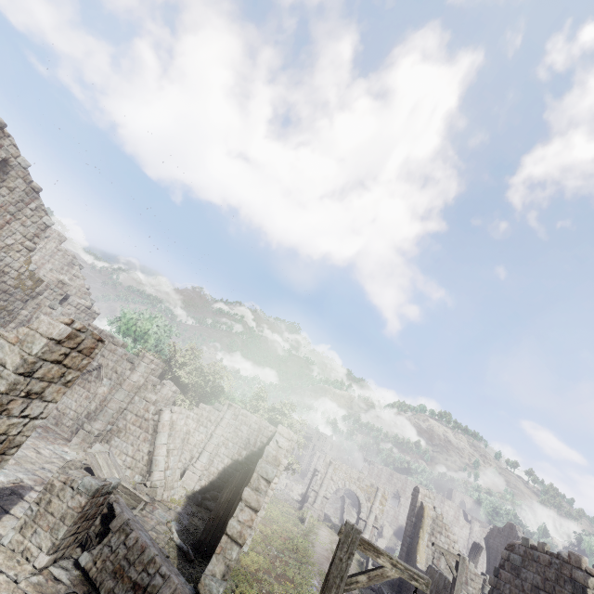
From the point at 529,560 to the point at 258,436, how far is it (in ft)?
52.4

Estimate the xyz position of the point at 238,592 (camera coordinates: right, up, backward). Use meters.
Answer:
(-2.15, -10.93, -10.98)

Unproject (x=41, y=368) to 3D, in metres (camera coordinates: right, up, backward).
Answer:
(-4.46, -1.24, -5.18)

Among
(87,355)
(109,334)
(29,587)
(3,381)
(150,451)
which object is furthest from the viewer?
(109,334)

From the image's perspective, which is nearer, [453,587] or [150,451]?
[453,587]

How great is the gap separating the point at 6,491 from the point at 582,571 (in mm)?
20209

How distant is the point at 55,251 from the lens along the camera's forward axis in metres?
28.7

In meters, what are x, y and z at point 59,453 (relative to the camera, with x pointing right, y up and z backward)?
(-11.85, -7.82, -14.84)

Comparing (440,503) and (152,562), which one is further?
(440,503)

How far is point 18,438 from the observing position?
535cm

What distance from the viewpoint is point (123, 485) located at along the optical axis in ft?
44.1

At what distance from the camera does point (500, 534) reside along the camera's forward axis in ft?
94.1

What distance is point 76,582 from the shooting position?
310 inches

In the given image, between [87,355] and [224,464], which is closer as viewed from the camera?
[87,355]

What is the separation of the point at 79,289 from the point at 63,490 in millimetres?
23710

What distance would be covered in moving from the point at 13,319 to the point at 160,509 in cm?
1611

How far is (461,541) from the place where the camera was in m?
54.0

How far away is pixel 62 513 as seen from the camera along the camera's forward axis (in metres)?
8.04

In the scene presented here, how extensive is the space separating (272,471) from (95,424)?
41.2 feet

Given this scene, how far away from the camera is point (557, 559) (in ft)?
38.4

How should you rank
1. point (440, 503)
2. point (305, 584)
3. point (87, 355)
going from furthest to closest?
1. point (440, 503)
2. point (305, 584)
3. point (87, 355)

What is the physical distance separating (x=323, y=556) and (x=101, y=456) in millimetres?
16217

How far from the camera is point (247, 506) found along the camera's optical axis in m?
10.1
